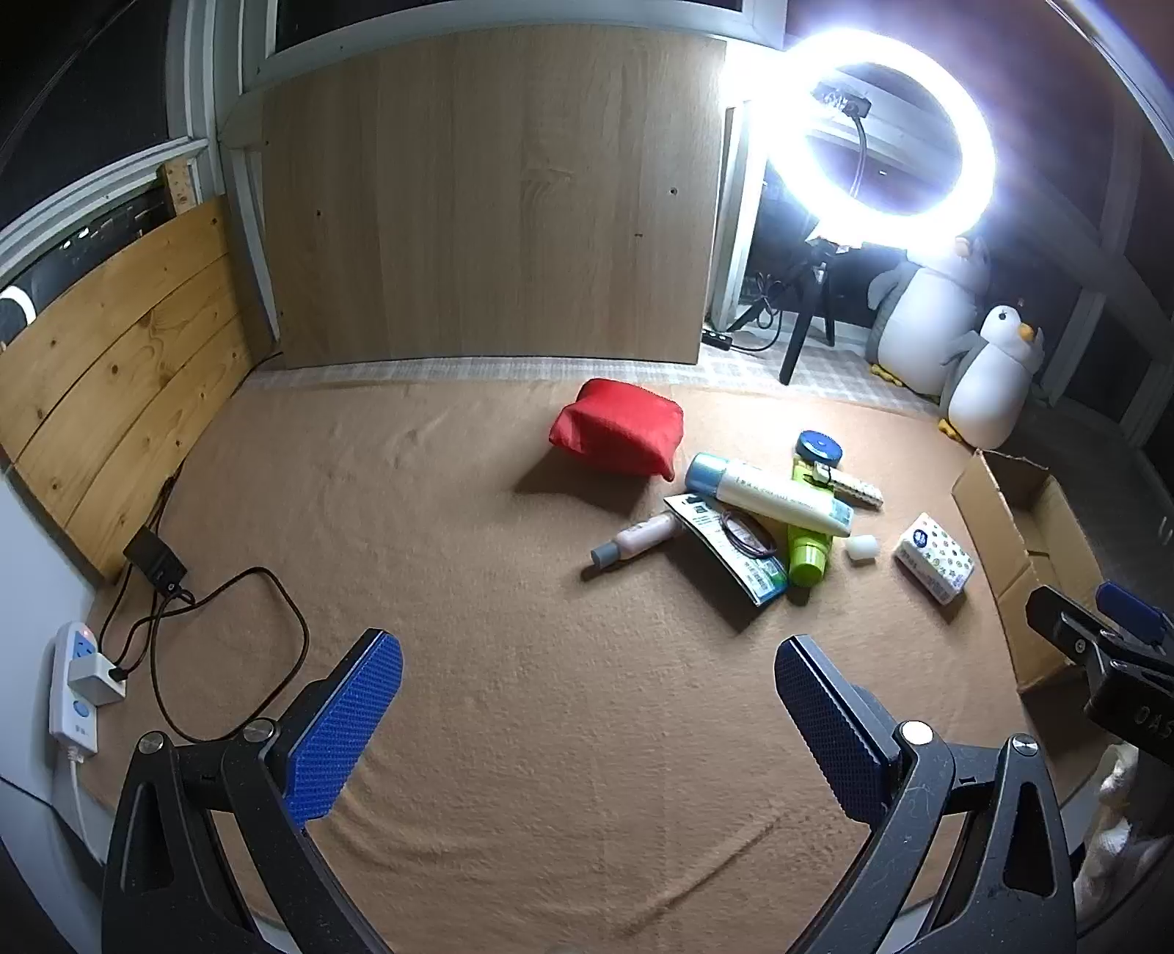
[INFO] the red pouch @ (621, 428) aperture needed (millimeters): 105
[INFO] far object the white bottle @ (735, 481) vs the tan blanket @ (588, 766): white bottle
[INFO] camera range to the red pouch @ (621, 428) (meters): 0.359
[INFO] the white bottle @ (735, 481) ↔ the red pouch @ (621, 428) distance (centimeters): 10.1
